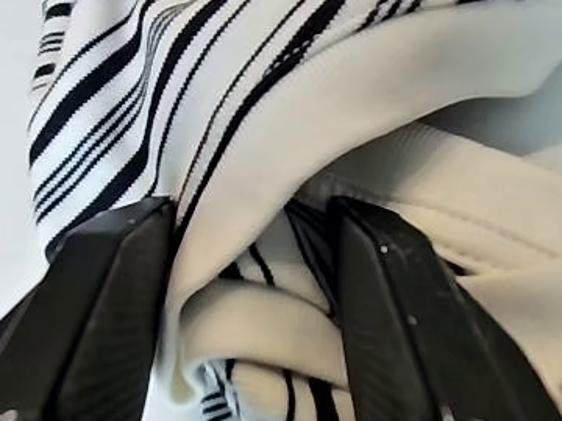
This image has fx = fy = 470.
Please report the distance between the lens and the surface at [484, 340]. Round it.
6cm

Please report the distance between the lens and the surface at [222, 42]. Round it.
9cm

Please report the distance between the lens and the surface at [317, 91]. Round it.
8cm

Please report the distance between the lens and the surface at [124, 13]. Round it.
11cm

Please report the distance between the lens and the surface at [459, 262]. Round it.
9cm

